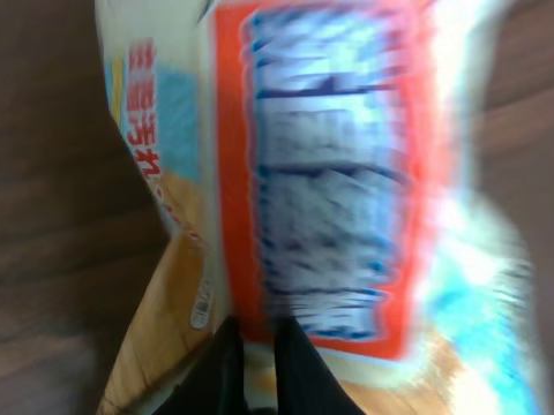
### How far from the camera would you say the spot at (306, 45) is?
about 7.5 centimeters

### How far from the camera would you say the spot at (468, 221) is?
about 13.6 centimeters

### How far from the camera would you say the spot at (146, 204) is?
about 11.6 centimeters

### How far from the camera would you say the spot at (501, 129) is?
about 13.7 centimeters

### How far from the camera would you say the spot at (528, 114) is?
about 13.9 centimeters

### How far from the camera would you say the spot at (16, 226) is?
about 10.8 centimeters

